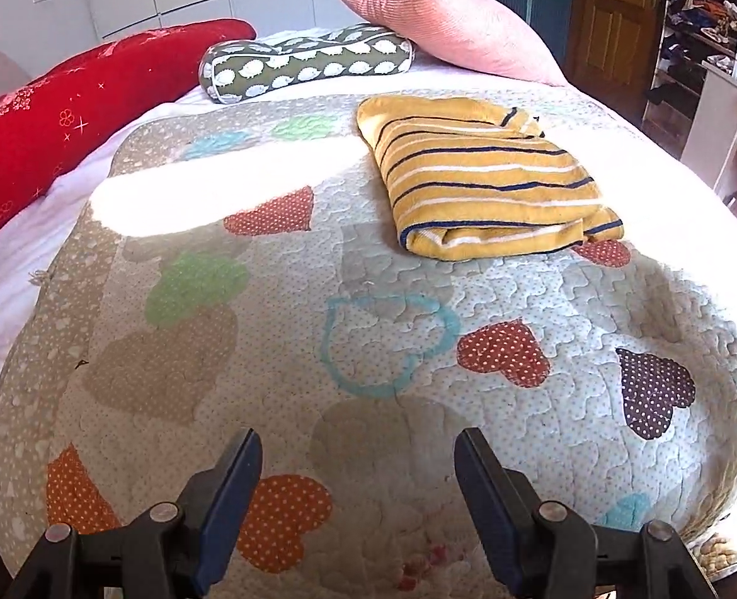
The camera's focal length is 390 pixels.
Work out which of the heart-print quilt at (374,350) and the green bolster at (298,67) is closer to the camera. That's the heart-print quilt.
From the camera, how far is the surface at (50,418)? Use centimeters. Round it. Its depth is about 20 cm.
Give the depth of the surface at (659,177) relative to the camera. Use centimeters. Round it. Its depth is about 41 cm.
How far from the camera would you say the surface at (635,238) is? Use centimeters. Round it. 32 cm, roughly.
